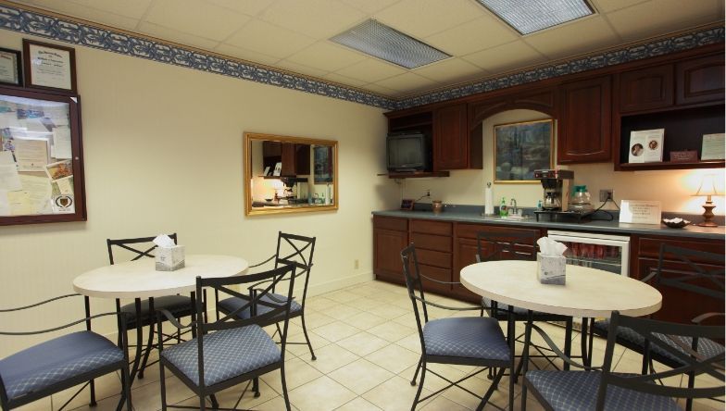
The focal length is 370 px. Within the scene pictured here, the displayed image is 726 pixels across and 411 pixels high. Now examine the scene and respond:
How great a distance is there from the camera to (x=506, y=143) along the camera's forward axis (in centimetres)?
431

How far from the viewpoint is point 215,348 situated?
1869 mm

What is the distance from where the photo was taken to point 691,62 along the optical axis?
2.91m

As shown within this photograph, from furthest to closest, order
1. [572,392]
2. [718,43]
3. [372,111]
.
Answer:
[372,111] > [718,43] > [572,392]

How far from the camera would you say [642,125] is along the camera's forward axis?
11.1 ft

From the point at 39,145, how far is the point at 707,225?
5.13 meters

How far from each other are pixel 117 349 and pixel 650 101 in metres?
4.17

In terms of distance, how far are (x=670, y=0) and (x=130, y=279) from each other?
391 cm

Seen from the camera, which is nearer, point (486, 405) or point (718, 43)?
point (486, 405)

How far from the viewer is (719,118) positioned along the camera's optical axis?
3000 millimetres

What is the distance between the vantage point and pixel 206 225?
3.50 metres

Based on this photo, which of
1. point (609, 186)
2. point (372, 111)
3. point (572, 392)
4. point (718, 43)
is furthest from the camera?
point (372, 111)

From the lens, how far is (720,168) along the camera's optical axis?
9.65 feet

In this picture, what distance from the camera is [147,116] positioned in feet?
10.3

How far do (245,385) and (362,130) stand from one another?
3361 millimetres

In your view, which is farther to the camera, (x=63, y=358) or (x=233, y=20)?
(x=233, y=20)

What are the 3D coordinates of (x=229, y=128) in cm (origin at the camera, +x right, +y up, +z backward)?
(-131, 76, -363)

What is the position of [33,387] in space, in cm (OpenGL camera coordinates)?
(-139, -77, -156)

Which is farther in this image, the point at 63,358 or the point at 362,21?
the point at 362,21

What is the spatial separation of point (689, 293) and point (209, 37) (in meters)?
4.25

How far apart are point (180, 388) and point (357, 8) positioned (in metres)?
2.84

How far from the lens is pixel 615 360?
2.70 metres

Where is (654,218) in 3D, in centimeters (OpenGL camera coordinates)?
(255, -12, -323)
